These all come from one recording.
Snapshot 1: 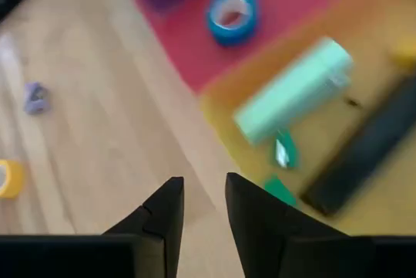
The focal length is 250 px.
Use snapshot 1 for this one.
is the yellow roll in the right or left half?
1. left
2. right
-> 1
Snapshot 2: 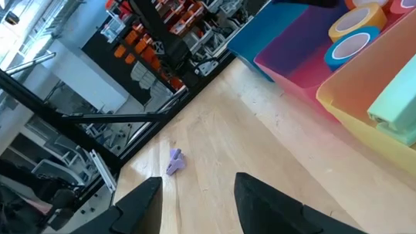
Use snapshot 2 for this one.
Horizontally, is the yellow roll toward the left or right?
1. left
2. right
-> 2
